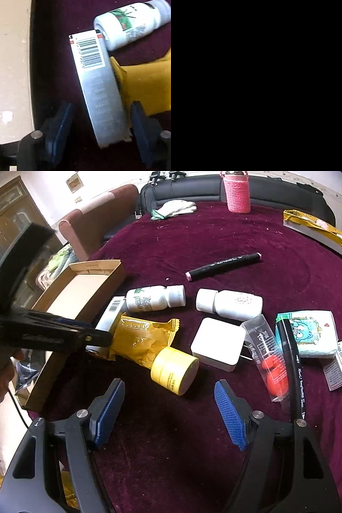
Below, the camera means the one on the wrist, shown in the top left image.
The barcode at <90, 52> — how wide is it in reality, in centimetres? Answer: 1.7
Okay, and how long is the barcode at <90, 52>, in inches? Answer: 0.9
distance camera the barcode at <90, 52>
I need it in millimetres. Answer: 128
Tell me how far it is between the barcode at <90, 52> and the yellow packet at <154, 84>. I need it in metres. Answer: 0.063
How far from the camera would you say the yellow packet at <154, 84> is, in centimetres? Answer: 13.4
